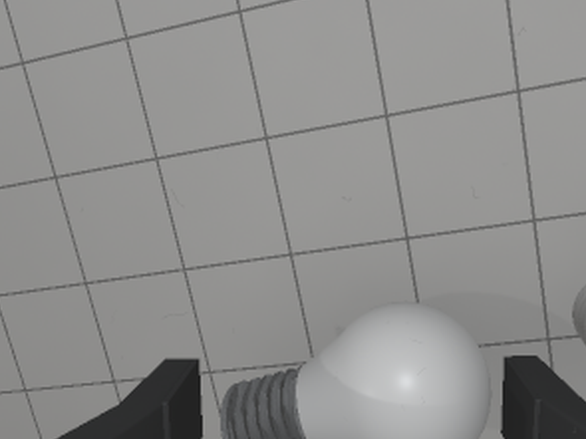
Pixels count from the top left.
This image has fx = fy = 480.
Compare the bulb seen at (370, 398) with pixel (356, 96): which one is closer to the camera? Between the bulb seen at (370, 398) and pixel (356, 96), the one closer to the camera is the bulb seen at (370, 398).
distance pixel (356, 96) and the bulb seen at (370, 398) distance from pixel (356, 96) to the bulb seen at (370, 398) is roughly 90 mm
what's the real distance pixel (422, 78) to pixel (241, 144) The estimated distance from pixel (241, 144) to pixel (422, 78) is 63 mm.
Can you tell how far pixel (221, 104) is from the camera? Along the camera's viewing axis, pixel (221, 104) is 165 mm out.
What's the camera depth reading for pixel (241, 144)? The estimated depth of pixel (241, 144) from the camera is 166 mm.
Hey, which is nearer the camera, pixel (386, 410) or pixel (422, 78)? Depth-wise, of pixel (386, 410) and pixel (422, 78), the nearer is pixel (386, 410).
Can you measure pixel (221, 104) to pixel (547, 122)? The direct distance between pixel (221, 104) and pixel (547, 122) works out to 105 mm.
